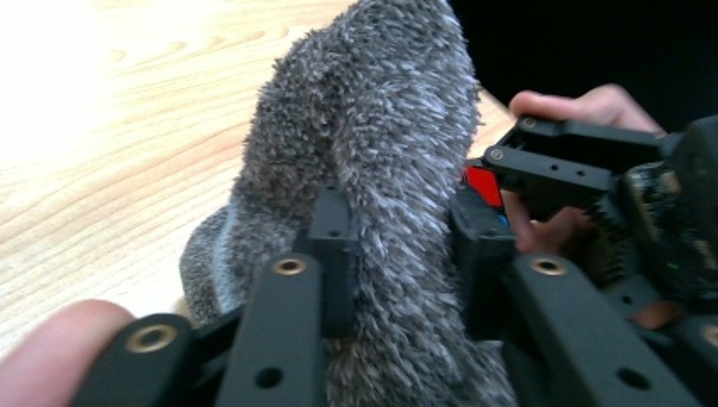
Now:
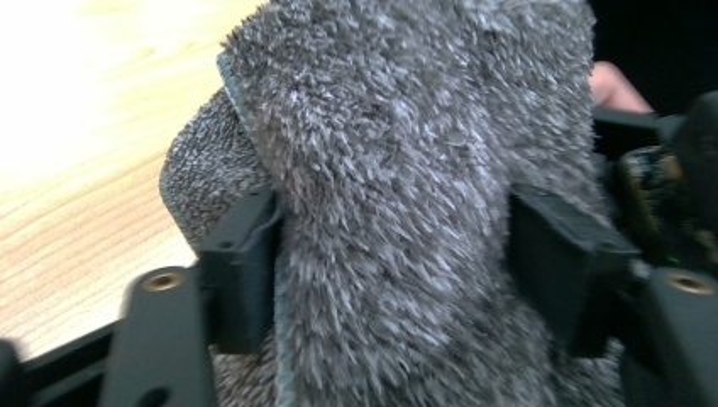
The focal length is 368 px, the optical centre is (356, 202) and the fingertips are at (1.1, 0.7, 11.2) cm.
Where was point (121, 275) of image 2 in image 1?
[157, 260]
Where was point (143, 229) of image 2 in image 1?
[176, 217]
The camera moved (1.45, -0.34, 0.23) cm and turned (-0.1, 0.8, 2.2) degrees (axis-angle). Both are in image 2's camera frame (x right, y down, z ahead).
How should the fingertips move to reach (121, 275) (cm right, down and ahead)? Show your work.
In image 1: (157, 260)
Lens distortion: small
With the camera's turn undone = (157, 260) rotated by (0.1, -0.8, -2.2) degrees = (153, 268)
Parallax in x = 153 − 121 = 32 px
Pixels from centre = 153 − 356 = -203 px
Depth = (focal length × move right − pixels from centre × move ahead) ÷ parallax = (368 × 1.45 − (-203) × 0.23) ÷ 32 = (533.6 − (-46.69)) ÷ 32 = 580.29 ÷ 32 = 18.1 cm
Right of the camera ≈ -11.7 cm
Down from the camera ≈ 3.6 cm
Offset = (right, down, depth) − fingertips = (-11.7, 3.6, 18.1) − (1.1, 0.7, 11.2) = (-12.8, 2.9, 6.9) cm
Between the fingers? no
